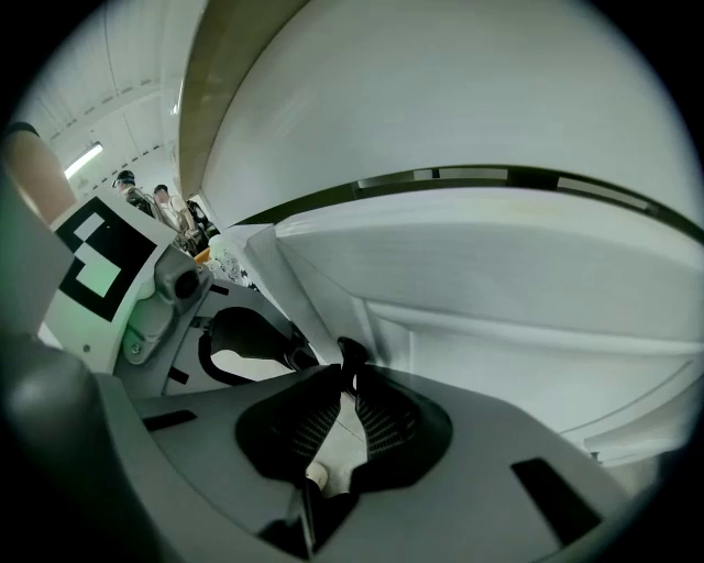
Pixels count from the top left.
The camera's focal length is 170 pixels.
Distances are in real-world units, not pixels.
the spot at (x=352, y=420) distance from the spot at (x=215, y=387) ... 61.5 centimeters
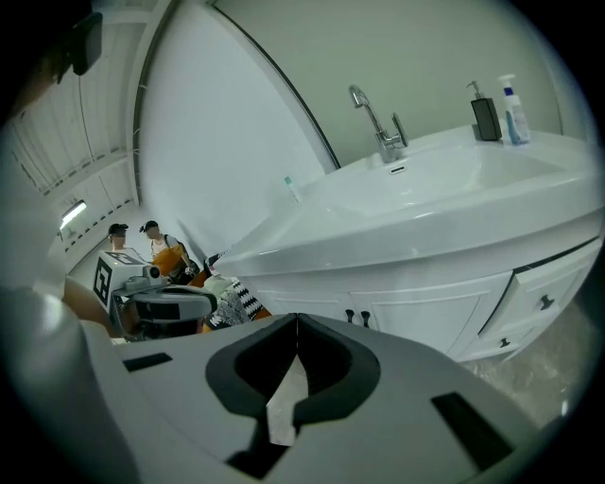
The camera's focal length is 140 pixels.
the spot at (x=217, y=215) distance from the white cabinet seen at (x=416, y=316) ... 131.3 centimeters
